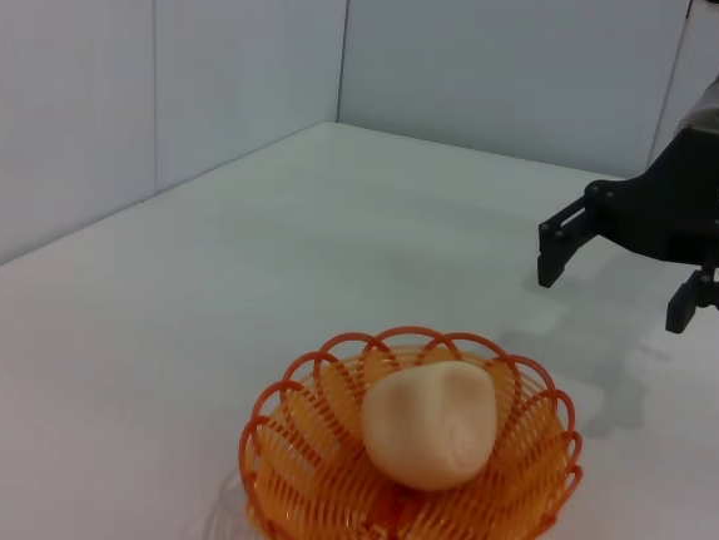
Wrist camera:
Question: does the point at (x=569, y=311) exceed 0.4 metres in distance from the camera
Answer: yes

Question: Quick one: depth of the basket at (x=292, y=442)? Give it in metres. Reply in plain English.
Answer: 0.333 metres.

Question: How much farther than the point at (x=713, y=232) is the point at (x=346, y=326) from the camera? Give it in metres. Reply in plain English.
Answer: That's about 0.106 metres.

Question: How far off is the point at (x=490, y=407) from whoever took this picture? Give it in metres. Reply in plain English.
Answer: The camera is 0.341 metres from the point at (x=490, y=407).

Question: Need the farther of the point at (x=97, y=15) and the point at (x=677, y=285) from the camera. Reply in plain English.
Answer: The point at (x=677, y=285) is farther.

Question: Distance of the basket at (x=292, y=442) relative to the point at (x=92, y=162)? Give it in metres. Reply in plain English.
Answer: About 0.333 metres.

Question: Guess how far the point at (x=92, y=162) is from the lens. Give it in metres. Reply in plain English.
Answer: 0.572 metres, roughly.

